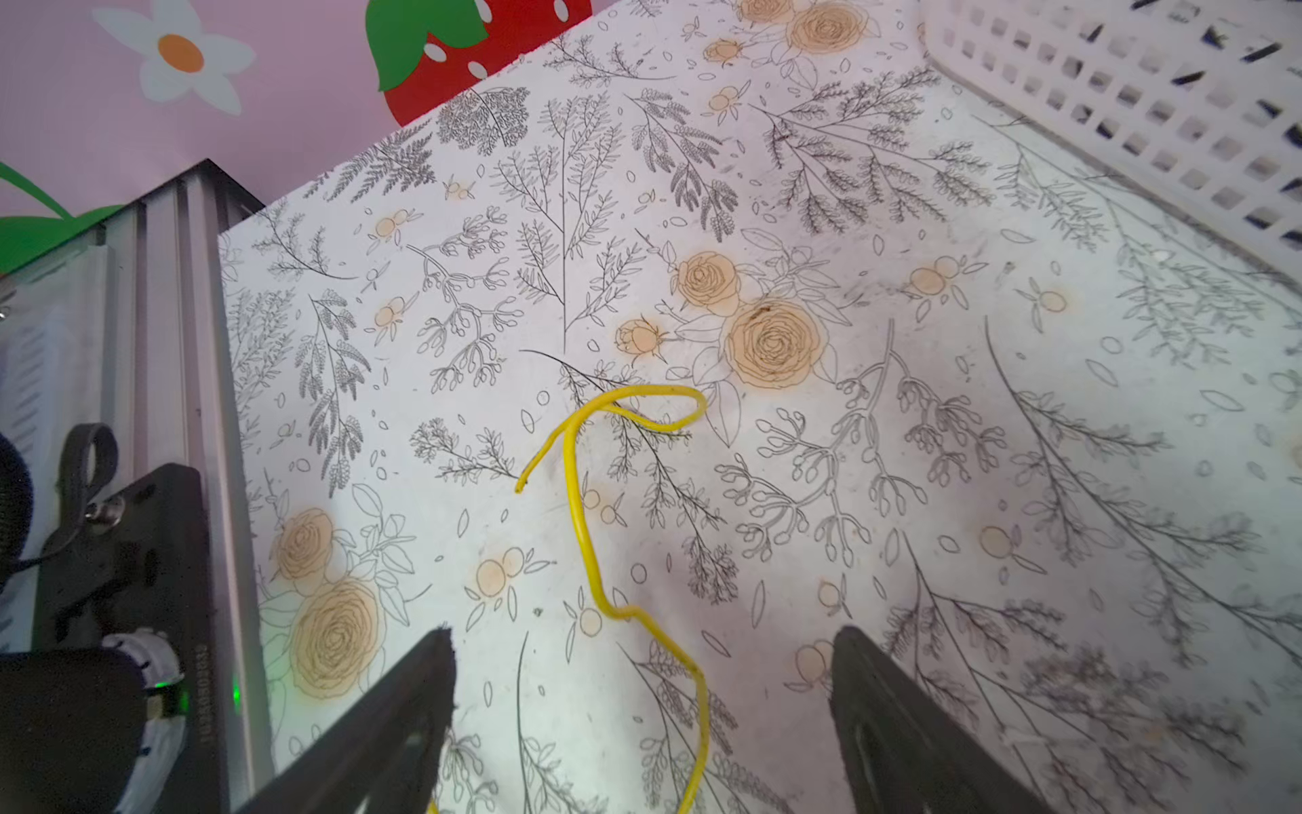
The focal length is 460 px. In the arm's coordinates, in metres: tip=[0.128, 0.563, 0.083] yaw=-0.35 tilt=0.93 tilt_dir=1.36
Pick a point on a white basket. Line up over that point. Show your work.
White basket: pixel (1164, 83)
Spot straight below the gripper: (674, 647)
Gap right in the picture ≈ 0.167 m
Gap up in the picture ≈ 0.149 m
Picture right, in the arm's axes = (cos(yaw), sin(yaw)) = (cos(-0.35), sin(-0.35)) = (0.939, -0.343)
Picture up, in the arm's axes = (-sin(yaw), cos(yaw)) = (0.343, 0.939)
Move = gap right * picture right + gap up * picture up = 0.167 * (0.939, -0.343) + 0.149 * (0.343, 0.939) = (0.208, 0.083) m
Goal = tip + move = (0.128, 0.563) + (0.208, 0.083) = (0.336, 0.646) m
Distance to move = sqrt(0.208^2 + 0.083^2) = 0.224 m
Lined up to begin with (within 0.02 m)? 0.224 >= 0.02, so no
